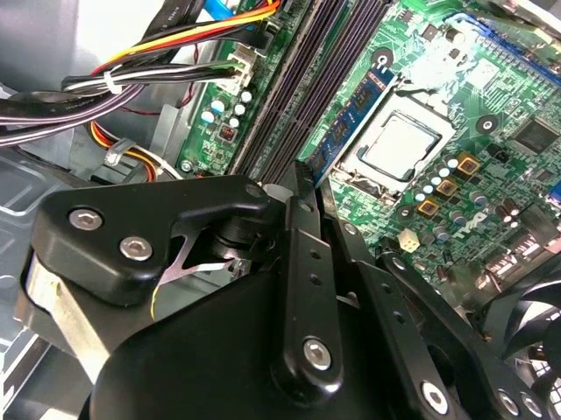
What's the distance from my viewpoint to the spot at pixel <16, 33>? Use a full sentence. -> The spot at pixel <16, 33> appears at a camera distance of 21.5 cm.
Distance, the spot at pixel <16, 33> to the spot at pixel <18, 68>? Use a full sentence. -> Measured point to point, the spot at pixel <16, 33> and the spot at pixel <18, 68> are 2.2 cm apart.
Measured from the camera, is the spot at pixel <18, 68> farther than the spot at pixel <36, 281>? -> Yes.
